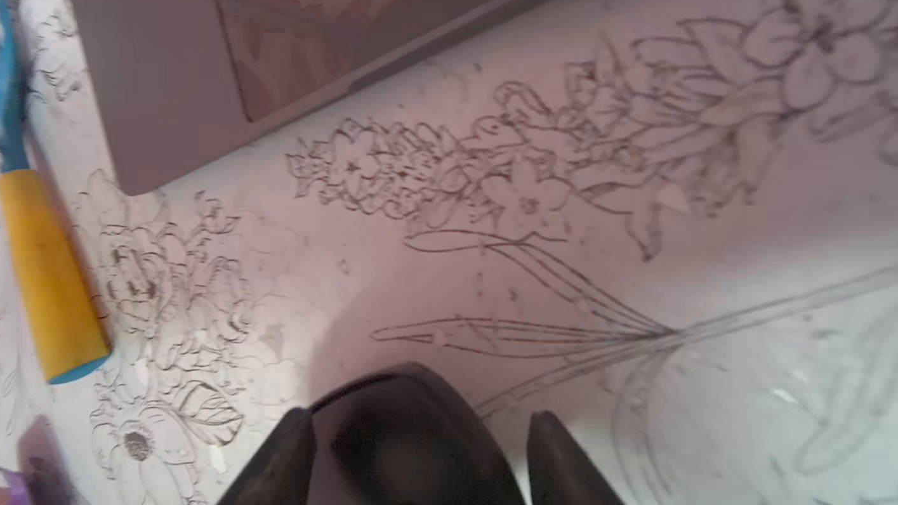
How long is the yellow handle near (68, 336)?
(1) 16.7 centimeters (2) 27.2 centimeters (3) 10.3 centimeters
3
